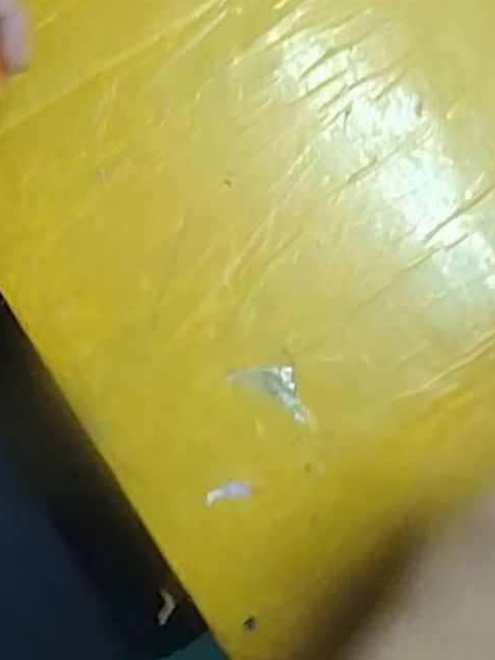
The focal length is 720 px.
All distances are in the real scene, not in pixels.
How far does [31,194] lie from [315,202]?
14.8cm

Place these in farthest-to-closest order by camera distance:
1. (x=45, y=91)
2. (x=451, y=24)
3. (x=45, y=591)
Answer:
(x=45, y=591) → (x=451, y=24) → (x=45, y=91)

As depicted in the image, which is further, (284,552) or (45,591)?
(45,591)

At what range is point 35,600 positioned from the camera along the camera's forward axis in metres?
0.51

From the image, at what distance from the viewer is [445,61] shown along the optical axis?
15.07 inches

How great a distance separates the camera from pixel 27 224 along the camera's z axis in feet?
1.17

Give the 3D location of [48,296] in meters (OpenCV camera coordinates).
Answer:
(-0.101, -0.017, 0.359)

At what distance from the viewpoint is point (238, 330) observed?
0.37 meters

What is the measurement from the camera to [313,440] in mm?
377

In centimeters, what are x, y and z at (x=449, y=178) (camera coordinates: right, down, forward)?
(10.4, -8.0, 38.4)

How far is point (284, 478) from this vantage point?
1.230ft

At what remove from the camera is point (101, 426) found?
1.198 feet

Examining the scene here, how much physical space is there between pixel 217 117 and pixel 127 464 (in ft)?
0.59

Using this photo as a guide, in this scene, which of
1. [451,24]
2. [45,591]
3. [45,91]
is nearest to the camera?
[45,91]

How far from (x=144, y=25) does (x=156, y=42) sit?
1.2 centimetres

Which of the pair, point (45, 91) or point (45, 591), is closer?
point (45, 91)

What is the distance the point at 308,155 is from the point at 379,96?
0.05 meters

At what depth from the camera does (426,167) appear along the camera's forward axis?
382 millimetres

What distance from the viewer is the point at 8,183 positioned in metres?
0.35

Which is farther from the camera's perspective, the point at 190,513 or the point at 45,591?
the point at 45,591

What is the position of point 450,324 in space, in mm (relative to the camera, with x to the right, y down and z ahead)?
(100, -6, 386)

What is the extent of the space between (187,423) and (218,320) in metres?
0.05

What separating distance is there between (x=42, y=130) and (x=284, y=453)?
0.20m
